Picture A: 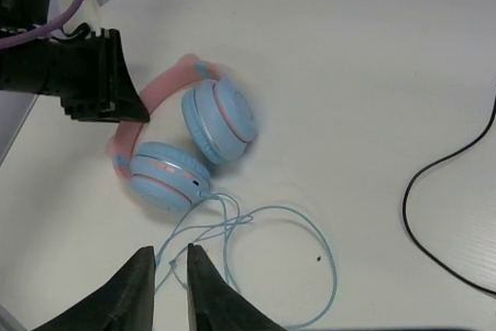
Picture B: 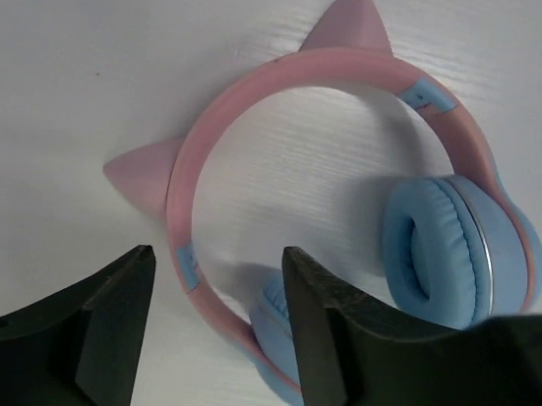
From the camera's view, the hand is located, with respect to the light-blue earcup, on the left.
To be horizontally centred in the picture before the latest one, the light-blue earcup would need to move right.
